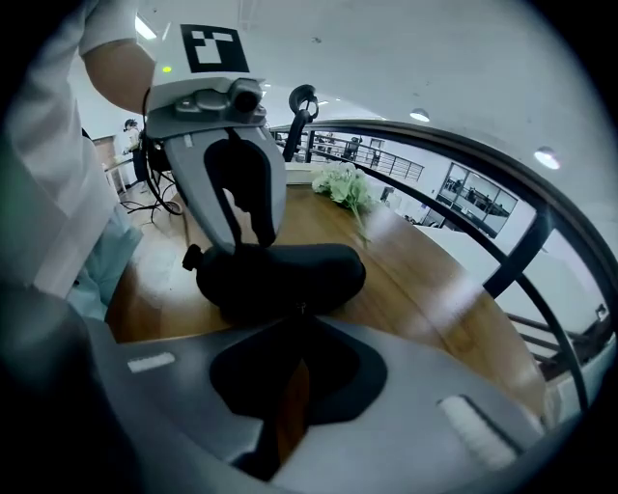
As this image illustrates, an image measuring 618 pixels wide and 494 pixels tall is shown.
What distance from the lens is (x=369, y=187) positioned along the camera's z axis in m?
0.37

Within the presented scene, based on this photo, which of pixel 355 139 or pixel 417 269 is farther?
pixel 355 139

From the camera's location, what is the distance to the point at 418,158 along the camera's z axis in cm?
417.8

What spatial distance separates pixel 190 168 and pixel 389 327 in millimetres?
227

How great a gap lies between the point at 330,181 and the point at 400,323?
35.3 centimetres

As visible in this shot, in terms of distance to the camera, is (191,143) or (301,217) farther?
(301,217)

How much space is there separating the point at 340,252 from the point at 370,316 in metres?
0.08

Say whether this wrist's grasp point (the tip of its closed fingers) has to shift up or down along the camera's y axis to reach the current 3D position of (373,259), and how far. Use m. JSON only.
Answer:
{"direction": "up", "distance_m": 0.027}

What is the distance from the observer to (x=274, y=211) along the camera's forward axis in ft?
0.39

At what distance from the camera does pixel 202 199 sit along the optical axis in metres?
0.08

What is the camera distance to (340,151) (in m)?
4.27

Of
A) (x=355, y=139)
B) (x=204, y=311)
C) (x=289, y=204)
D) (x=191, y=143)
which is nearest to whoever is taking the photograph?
(x=191, y=143)

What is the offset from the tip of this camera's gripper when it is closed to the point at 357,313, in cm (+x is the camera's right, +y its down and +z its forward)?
(6.3, 2.4, 3.9)

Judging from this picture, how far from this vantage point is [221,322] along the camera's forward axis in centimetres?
11.8

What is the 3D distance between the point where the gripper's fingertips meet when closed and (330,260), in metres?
0.05

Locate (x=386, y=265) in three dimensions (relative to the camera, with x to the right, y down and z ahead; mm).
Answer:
(124, 36, 207)

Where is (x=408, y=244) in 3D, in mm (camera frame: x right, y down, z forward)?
(208, 5, 261)

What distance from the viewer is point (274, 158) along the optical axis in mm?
124

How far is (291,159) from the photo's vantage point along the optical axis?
26.20 inches

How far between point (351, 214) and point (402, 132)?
0.43 metres

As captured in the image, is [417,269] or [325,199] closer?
[417,269]

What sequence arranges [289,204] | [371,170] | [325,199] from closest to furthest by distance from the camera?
[289,204] < [325,199] < [371,170]

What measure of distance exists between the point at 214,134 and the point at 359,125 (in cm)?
76.0

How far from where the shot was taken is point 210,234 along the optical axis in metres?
0.09

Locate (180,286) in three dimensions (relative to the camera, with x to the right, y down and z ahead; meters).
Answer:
(-0.148, 0.051, 0.136)

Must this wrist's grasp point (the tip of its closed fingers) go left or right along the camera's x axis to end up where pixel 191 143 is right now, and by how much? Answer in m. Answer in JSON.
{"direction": "left", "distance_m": 0.074}
